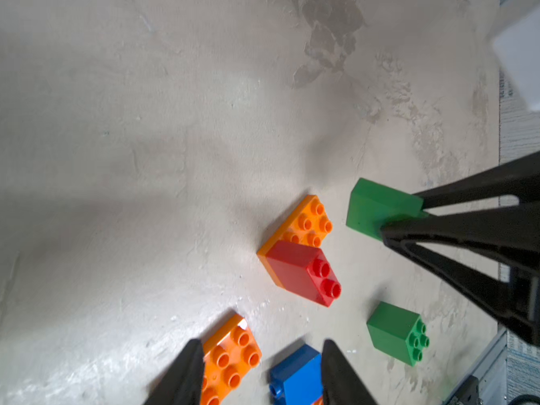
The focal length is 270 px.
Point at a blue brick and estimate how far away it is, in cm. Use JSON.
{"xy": [296, 374], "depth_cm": 18.5}
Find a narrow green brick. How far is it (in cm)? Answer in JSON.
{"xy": [395, 326], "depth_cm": 24.4}
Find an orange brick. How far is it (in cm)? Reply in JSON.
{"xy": [307, 226], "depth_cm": 19.5}
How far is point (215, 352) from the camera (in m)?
0.155
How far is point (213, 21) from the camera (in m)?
0.162
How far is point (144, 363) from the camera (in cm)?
14.1
